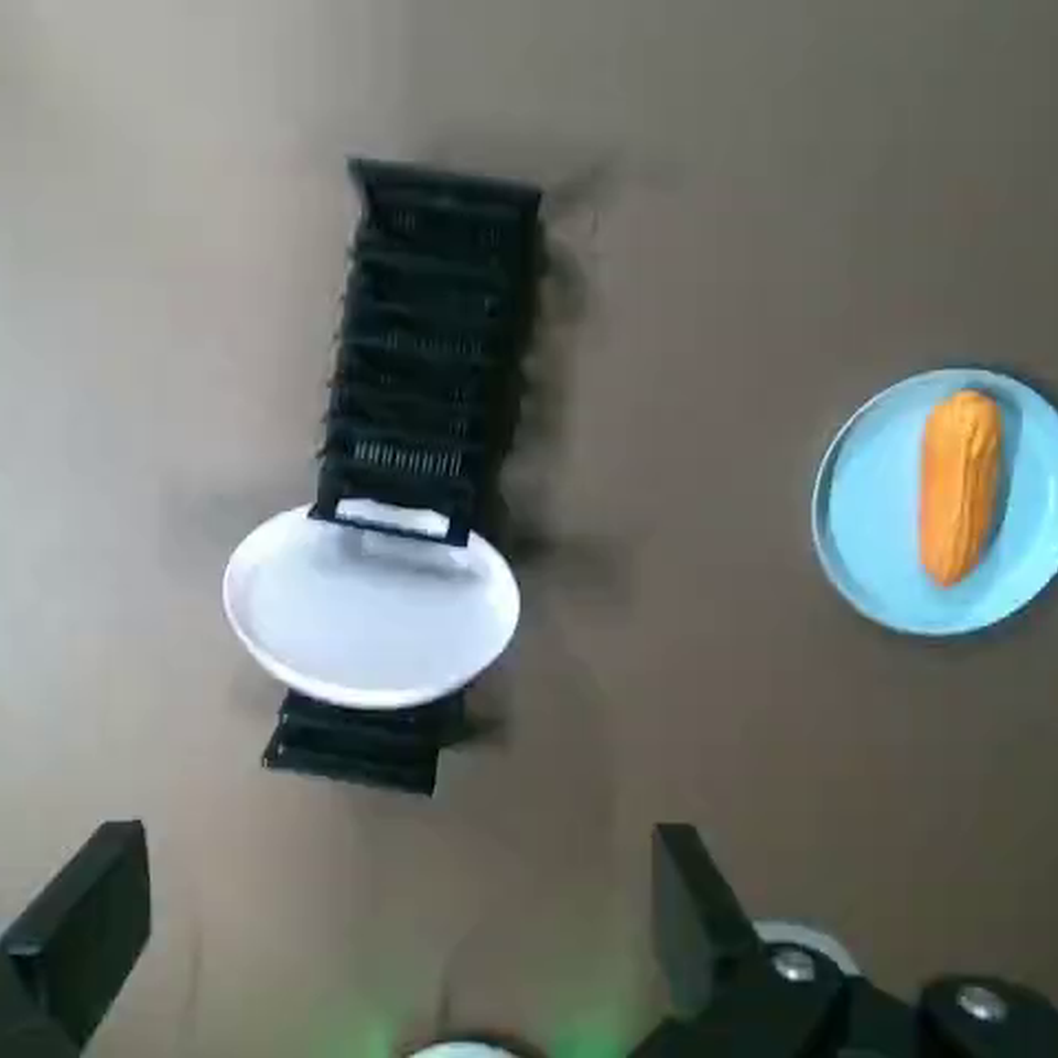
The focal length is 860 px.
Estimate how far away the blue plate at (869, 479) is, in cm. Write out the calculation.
Actual span ≈ 18.4 cm
Edges: (948, 371), (948, 633)
Apparent span = 633 - 371 = 262 px
Distance from the camera = focal length * actual span / apparent span = 860 * 18.4 / 262 = 60.4 cm
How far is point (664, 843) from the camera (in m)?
0.132
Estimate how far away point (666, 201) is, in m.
0.576
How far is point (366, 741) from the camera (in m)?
0.579
